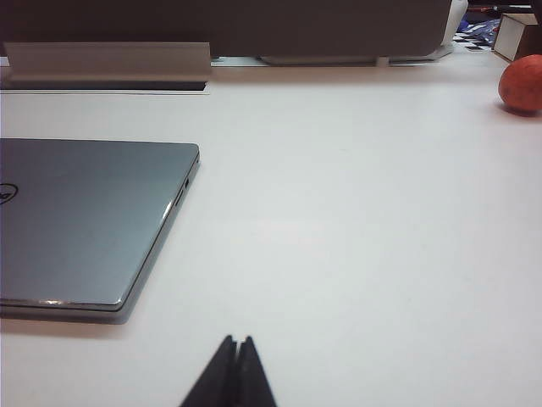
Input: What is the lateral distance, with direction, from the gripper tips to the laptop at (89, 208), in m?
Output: Left 0.156 metres.
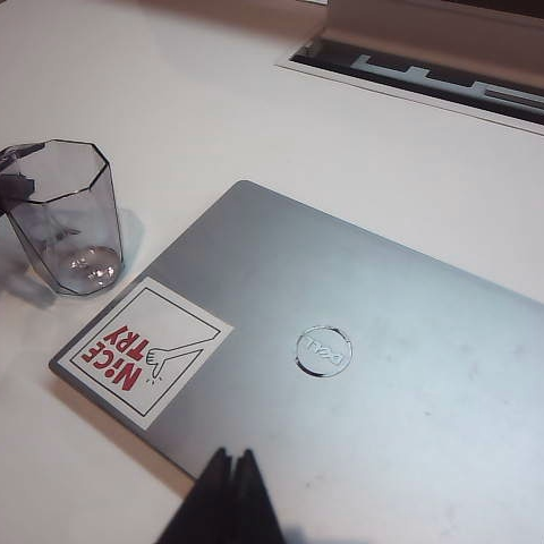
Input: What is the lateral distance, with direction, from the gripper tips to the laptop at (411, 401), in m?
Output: Right 0.086 metres.
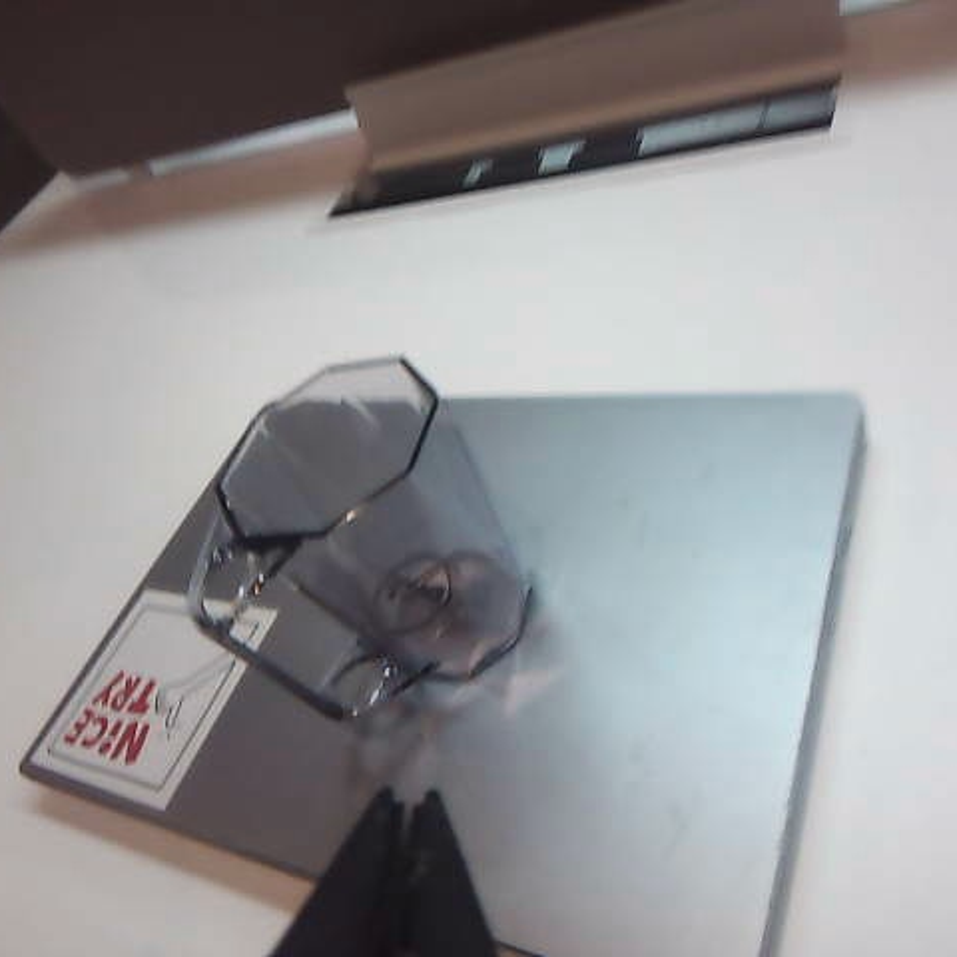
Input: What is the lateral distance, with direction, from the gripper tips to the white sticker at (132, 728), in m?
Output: Left 0.151 metres.
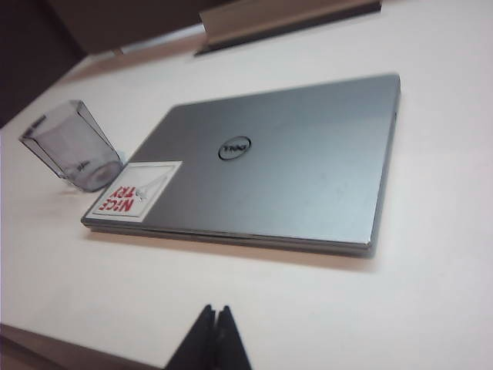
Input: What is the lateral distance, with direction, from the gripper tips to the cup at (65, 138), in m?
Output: Left 0.218 metres.
